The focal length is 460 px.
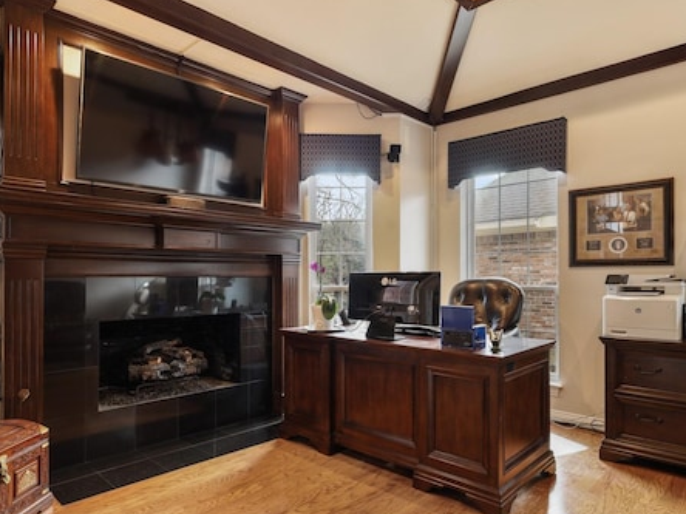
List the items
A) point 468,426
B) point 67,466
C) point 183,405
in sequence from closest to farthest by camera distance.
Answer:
point 468,426 < point 67,466 < point 183,405

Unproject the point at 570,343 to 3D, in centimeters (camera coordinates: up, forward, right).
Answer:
(-69, 369, 182)

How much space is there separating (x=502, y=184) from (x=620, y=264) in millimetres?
1217

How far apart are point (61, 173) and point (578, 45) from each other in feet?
12.2

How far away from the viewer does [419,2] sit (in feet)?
11.3

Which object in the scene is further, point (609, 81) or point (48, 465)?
point (609, 81)

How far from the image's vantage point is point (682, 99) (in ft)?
10.7

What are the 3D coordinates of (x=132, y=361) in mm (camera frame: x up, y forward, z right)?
(-795, 3484, -1590)

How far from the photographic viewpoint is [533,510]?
231cm

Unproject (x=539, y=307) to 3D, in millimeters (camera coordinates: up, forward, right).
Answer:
(-440, 3961, 1687)

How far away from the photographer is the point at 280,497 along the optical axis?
8.03 feet

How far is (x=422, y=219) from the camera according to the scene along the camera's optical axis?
4.48 metres

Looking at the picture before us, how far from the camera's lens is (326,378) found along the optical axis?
308cm

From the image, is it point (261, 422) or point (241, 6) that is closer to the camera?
point (241, 6)

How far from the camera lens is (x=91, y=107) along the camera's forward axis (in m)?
2.88

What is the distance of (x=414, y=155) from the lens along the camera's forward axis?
14.7 feet

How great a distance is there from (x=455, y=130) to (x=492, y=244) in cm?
116

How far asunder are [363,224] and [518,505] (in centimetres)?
268

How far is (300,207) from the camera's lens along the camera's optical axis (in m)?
4.17

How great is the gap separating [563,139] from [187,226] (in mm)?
2973

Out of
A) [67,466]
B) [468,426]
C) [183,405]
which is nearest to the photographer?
[468,426]

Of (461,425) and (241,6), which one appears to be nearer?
(461,425)

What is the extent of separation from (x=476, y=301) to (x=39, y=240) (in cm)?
287
